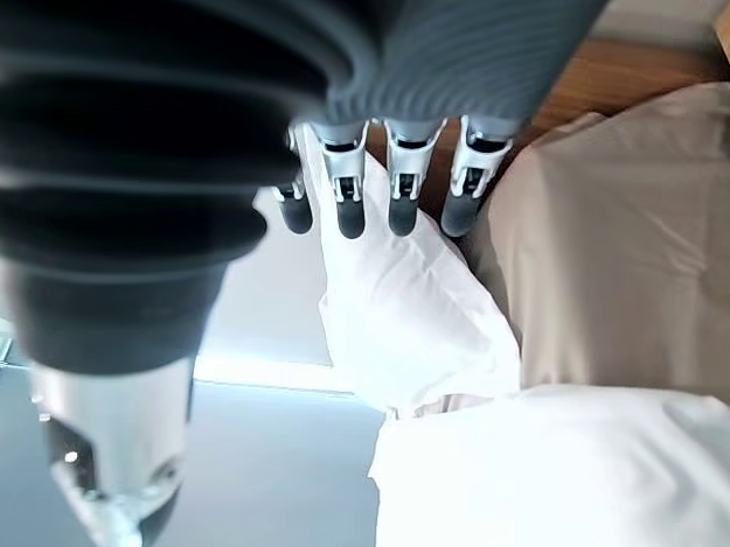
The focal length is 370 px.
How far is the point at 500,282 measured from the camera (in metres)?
0.46

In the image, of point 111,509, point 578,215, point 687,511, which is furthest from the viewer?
point 578,215

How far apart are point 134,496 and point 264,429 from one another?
1161 millimetres

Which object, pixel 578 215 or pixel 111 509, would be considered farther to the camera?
pixel 578 215

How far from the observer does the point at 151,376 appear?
74 millimetres

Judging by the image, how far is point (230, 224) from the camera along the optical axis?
6.7cm

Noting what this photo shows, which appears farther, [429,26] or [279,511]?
[279,511]

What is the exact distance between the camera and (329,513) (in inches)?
41.14

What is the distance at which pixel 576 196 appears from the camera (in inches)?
16.22

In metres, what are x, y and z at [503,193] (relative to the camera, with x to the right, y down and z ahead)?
(0.181, -0.105, 0.501)

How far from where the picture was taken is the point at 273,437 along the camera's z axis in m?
1.14

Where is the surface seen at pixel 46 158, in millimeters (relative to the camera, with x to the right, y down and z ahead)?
(-43, -16, 49)

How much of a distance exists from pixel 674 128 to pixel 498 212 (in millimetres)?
197

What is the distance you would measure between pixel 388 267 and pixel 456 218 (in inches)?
14.85

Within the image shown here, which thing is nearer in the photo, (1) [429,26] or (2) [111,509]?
(1) [429,26]

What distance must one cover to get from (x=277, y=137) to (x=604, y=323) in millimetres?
364

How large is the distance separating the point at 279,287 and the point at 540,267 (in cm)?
69.3

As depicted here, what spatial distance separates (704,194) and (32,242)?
518mm

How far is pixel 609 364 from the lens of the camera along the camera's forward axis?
1.052 ft

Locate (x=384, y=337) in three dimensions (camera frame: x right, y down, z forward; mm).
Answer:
(29, 96, 543)

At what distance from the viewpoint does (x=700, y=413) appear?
0.25 m

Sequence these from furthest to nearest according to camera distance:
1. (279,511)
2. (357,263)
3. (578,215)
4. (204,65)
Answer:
(279,511)
(357,263)
(578,215)
(204,65)

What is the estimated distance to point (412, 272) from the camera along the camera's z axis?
1.669 ft
